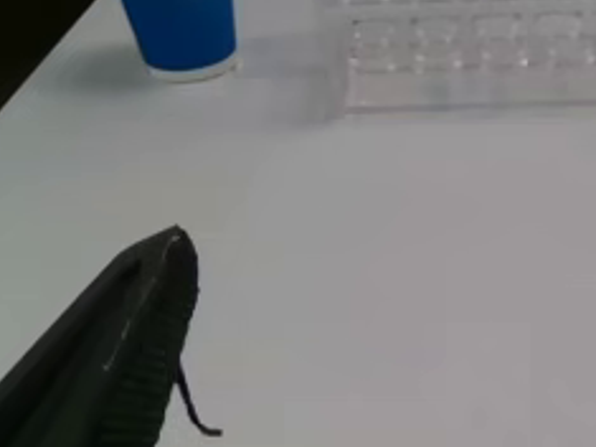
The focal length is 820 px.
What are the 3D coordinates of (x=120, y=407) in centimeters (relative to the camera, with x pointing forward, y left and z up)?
(9.4, 1.9, -2.1)

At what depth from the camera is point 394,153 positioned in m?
0.44

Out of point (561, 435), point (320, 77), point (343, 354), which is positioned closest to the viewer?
point (561, 435)

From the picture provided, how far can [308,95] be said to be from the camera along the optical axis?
0.50 m

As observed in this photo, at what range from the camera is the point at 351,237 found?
381 millimetres

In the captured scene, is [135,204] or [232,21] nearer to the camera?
[135,204]

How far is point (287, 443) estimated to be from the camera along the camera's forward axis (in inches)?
11.31

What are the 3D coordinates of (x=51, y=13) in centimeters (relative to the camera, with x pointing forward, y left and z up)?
(278.1, 75.0, 64.7)

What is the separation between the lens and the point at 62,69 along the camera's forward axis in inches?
22.21

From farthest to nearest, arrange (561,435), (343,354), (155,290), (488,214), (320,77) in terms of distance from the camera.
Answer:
(320,77) → (488,214) → (343,354) → (561,435) → (155,290)

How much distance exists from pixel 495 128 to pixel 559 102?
0.05 m

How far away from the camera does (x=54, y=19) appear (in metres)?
2.76

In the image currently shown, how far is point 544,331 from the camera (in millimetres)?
313

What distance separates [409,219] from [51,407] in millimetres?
308

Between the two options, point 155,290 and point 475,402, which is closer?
point 155,290

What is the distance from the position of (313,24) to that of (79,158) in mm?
203

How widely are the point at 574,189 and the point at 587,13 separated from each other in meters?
0.10

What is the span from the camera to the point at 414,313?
1.089 feet

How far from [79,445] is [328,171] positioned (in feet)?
1.15

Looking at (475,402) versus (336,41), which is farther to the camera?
(336,41)

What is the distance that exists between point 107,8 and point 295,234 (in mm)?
329

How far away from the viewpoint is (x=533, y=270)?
344 millimetres

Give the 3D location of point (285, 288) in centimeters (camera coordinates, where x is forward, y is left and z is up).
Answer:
(35.7, 0.4, -2.8)
